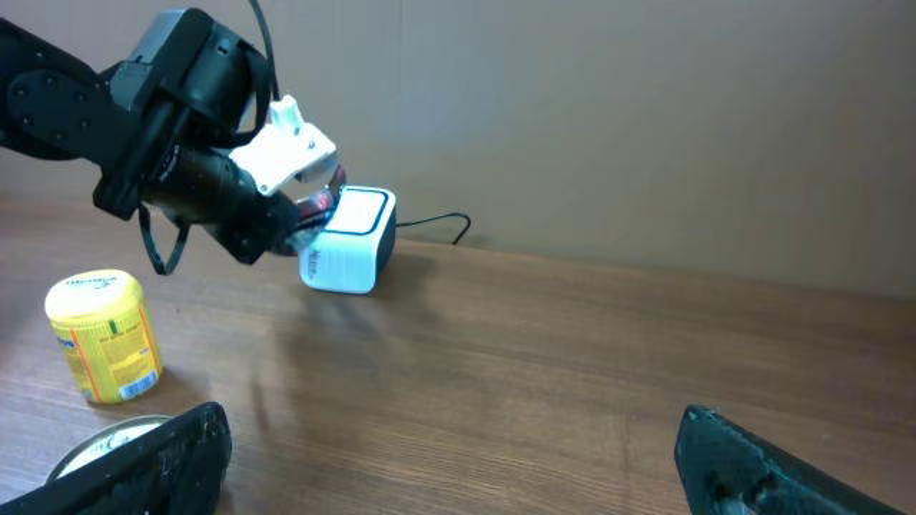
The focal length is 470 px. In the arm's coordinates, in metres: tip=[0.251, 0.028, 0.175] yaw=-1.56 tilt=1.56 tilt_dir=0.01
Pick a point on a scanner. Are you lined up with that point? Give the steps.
Scanner: pixel (348, 239)
Where the gripper would land, going straight down: below the picture
Offset right in the picture ~ -0.113 m
Offset up in the picture ~ 0.395 m
Picture right, in the arm's axes = (cos(yaw), sin(yaw)) = (cos(-1.56), sin(-1.56)) = (0.011, -1.000)
Picture up, in the arm's axes = (-sin(yaw), cos(yaw)) = (1.000, 0.011)
Move = offset right * picture right + offset up * picture up = -0.113 * (0.011, -1.000) + 0.395 * (1.000, 0.011) = (0.394, 0.117) m
Goal = tip + move = (0.251, 0.028) + (0.394, 0.117) = (0.645, 0.145) m
Length of the move = sqrt(0.394**2 + 0.117**2) = 0.411 m
Lined up (within 0.02 m)? 0.411 >= 0.02, so no
